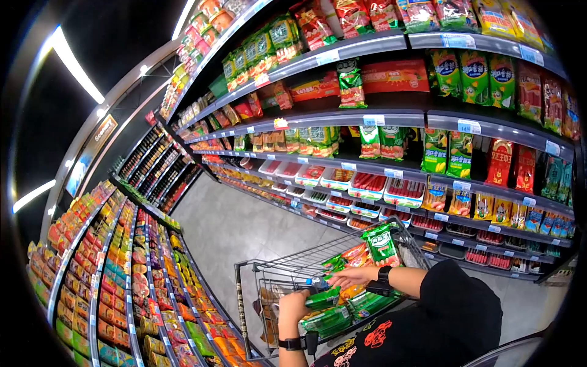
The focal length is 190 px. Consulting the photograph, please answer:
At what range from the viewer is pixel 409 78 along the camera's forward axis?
52.0 centimetres

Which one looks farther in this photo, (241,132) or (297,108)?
(241,132)

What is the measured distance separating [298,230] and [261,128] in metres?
1.246

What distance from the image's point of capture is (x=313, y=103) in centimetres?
92.9

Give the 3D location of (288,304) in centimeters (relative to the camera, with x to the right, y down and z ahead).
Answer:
(-3.0, 31.7, 42.0)

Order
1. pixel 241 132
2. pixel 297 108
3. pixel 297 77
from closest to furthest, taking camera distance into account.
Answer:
pixel 297 77 → pixel 297 108 → pixel 241 132

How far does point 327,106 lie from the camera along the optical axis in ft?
2.985

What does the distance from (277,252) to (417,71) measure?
6.136 ft

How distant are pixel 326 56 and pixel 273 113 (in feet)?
2.249

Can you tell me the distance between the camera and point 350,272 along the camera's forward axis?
1.727ft

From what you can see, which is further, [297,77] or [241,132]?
[241,132]

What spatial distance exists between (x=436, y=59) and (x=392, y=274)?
0.673 m

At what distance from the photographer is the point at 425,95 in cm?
53.2

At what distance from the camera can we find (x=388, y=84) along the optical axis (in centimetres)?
60.4

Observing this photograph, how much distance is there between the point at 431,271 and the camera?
0.926 feet

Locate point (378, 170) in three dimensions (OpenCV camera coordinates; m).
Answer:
(0.350, -0.057, 0.790)

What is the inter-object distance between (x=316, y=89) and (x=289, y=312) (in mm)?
930

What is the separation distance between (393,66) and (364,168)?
1.550 feet

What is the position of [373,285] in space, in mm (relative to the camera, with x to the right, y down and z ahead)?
(203, 282, 439)

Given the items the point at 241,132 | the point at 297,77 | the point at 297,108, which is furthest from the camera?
the point at 241,132

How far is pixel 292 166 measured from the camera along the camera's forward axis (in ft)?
5.212

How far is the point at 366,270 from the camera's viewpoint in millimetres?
499
